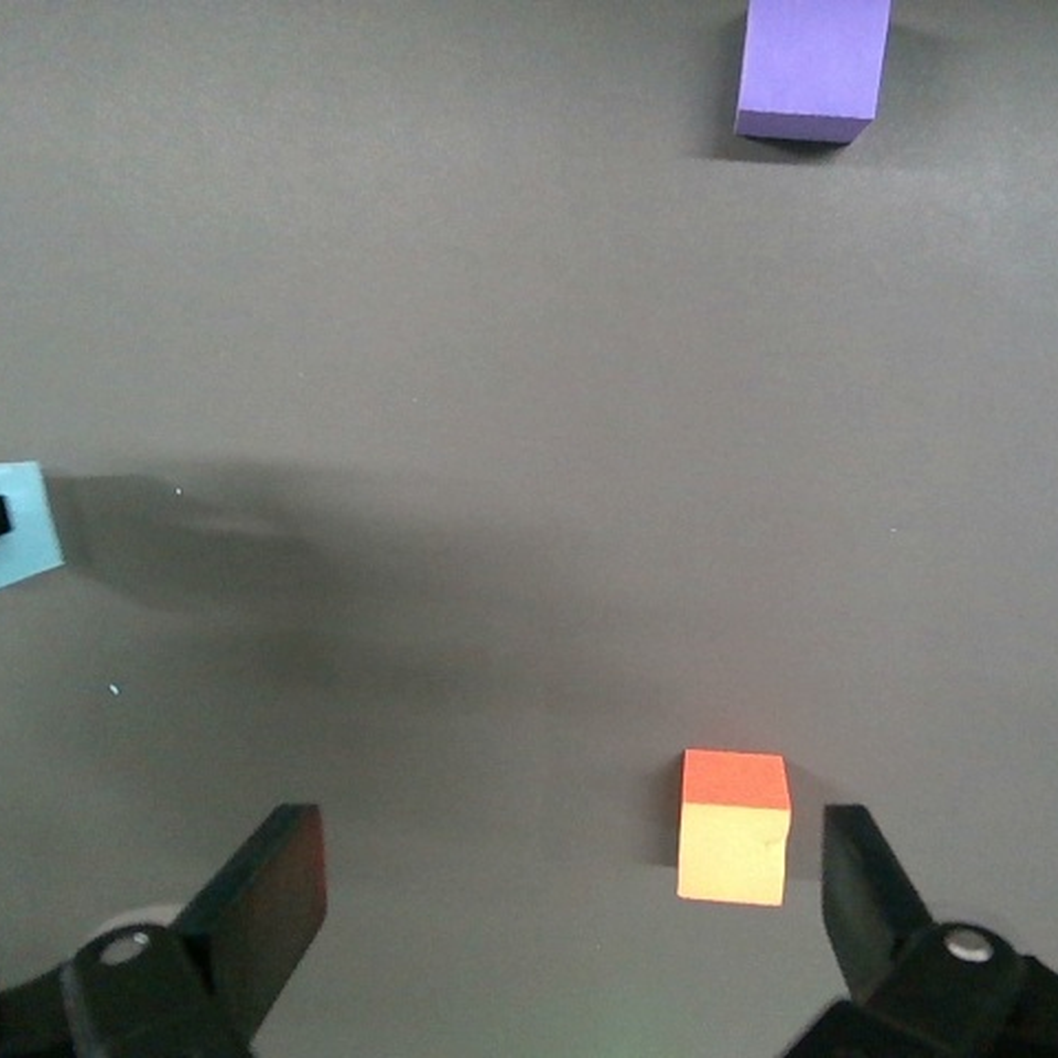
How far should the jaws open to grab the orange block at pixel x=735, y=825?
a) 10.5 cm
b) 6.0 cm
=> b
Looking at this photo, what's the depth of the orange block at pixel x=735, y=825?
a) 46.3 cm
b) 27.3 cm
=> a
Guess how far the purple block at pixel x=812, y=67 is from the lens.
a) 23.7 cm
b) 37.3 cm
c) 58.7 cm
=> b
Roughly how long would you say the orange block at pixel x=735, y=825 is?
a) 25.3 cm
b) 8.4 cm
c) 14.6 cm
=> b
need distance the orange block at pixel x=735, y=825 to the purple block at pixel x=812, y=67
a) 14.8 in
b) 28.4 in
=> a
